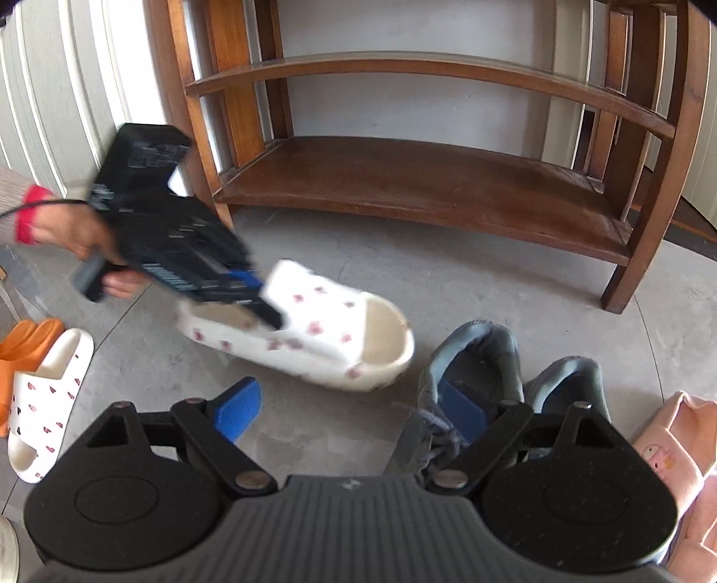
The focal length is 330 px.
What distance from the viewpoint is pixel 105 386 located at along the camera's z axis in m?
0.34

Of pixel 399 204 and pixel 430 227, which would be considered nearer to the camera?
pixel 399 204

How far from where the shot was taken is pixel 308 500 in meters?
0.05

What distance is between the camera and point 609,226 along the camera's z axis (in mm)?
378

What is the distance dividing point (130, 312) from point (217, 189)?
0.805ft

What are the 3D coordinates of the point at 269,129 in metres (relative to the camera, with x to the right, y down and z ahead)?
(-0.192, -0.371, 0.617)

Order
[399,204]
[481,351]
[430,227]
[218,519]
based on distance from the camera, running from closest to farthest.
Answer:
1. [218,519]
2. [481,351]
3. [399,204]
4. [430,227]

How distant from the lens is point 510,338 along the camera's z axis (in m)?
0.27

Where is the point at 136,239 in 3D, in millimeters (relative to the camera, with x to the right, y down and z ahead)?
(-141, -42, 174)

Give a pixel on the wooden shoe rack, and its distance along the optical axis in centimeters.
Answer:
(403, 180), 47.4 centimeters

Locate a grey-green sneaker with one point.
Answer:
(475, 359)

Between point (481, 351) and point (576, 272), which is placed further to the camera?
point (576, 272)

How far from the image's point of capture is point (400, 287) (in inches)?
17.76

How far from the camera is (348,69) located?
296 millimetres

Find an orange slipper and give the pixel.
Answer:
[27,341]

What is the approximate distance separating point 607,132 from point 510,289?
38.6cm

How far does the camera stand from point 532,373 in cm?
33.9

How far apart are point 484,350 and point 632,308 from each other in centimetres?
33.7

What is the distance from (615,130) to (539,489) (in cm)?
68.9

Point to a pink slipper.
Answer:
(681, 449)

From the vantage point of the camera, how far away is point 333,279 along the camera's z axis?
0.47 m
